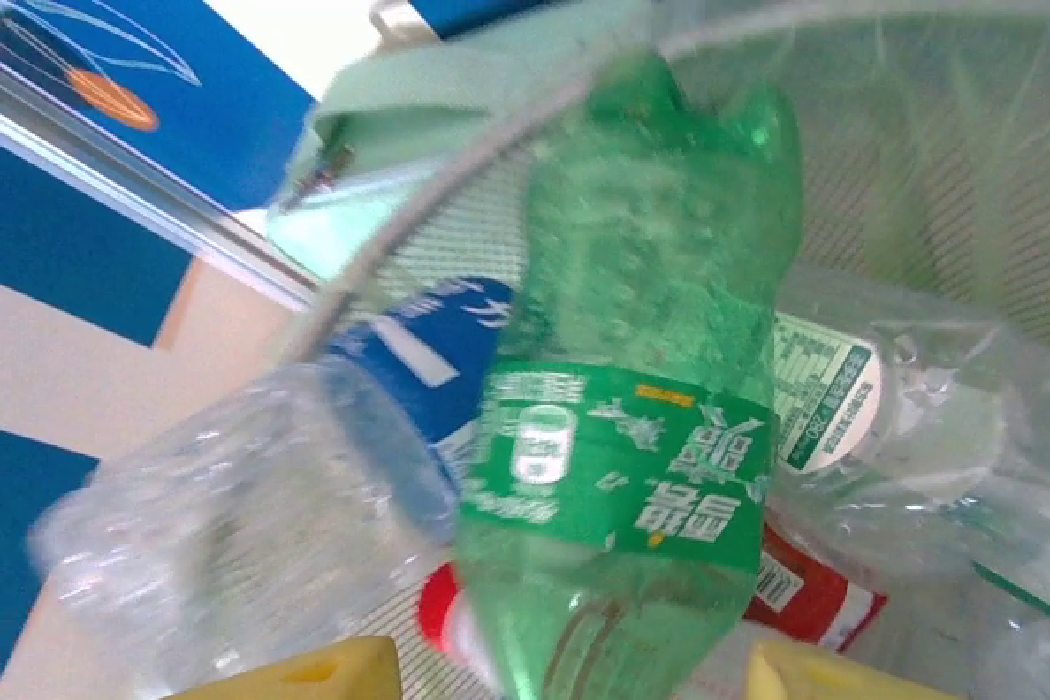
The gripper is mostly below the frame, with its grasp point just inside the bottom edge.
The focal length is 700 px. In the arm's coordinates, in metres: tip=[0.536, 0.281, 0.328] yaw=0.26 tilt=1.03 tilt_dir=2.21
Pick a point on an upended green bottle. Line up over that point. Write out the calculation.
Upended green bottle: at (610, 534)
Spot straight below the gripper: (666, 692)
Error right in the picture ≈ -0.003 m
Error up in the picture ≈ 0.025 m
Picture right, in the arm's axes = (cos(yaw), sin(yaw)) = (cos(0.26), sin(0.26)) = (0.966, 0.257)
Picture up, in the arm's axes = (-sin(yaw), cos(yaw)) = (-0.257, 0.966)
Move = error right × picture right + error up × picture up = -0.003 × (0.966, 0.257) + 0.025 × (-0.257, 0.966) = (-0.009, 0.023) m
Goal = tip + move = (0.536, 0.281) + (-0.009, 0.023) = (0.527, 0.304) m
Distance to move = √((-0.009)² + 0.023²) = 0.025 m
Lined up already (within 0.02 m)? 0.025 ≥ 0.02, so no
